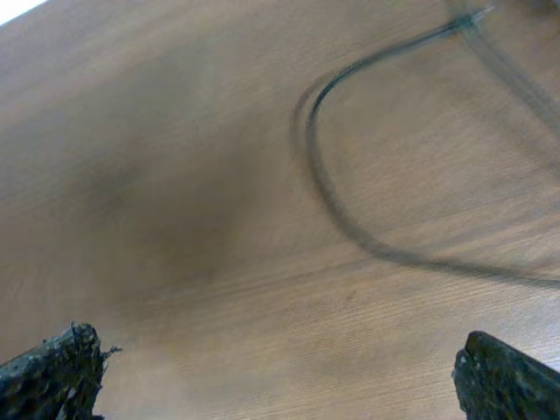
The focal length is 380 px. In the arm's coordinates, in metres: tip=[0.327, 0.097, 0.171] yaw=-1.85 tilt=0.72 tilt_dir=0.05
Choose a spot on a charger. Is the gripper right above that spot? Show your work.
Charger: at (382, 252)
Going straight down, the gripper lands at: (355, 319)
Offset right in the picture ≈ 0.021 m
Offset up in the picture ≈ 0.048 m
Picture right, in the arm's axes = (cos(yaw), sin(yaw)) = (cos(-1.85), sin(-1.85)) = (-0.276, -0.961)
Picture up, in the arm's axes = (-sin(yaw), cos(yaw)) = (0.961, -0.276)
Move = offset right × picture right + offset up × picture up = 0.021 × (-0.276, -0.961) + 0.048 × (0.961, -0.276) = (0.040, -0.033) m
Target = tip + move = (0.327, 0.097) + (0.040, -0.033) = (0.367, 0.064) m
Distance to move = √(0.040² + (-0.033)²) = 0.052 m
Lined up (within 0.02 m)? 0.052 ≥ 0.02, so no
